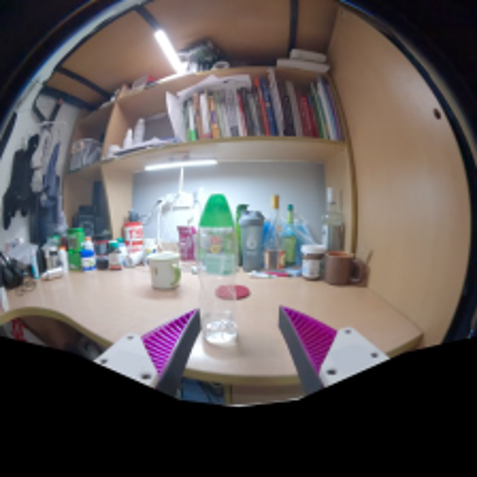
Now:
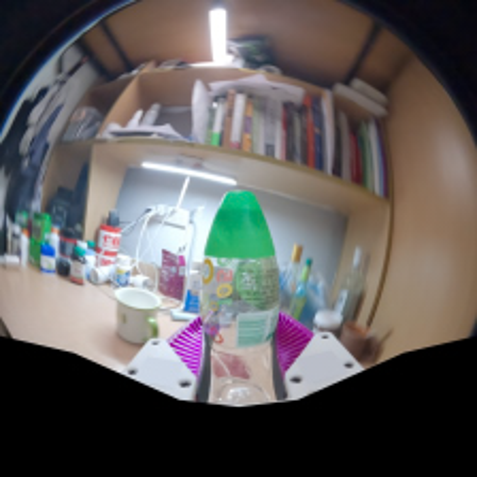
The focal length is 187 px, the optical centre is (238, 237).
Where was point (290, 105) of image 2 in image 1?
[243, 90]
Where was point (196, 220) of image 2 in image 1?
[199, 198]
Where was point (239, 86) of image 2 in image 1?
[199, 88]
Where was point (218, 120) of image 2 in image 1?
[191, 119]
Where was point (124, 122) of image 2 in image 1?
[120, 141]
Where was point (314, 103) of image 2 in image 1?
[261, 82]
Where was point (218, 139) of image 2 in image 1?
[195, 134]
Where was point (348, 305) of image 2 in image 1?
[331, 236]
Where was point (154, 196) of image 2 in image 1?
[161, 189]
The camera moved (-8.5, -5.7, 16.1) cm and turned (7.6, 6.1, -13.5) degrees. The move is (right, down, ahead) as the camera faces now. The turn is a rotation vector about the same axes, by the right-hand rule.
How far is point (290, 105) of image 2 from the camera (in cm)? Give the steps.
Match in image 1: (243, 90)
Lens distortion: too large to triangulate
Depth ≈ 47.0 cm
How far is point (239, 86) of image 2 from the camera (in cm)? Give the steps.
Match in image 1: (199, 88)
Lens distortion: too large to triangulate
Depth ≈ 44.2 cm
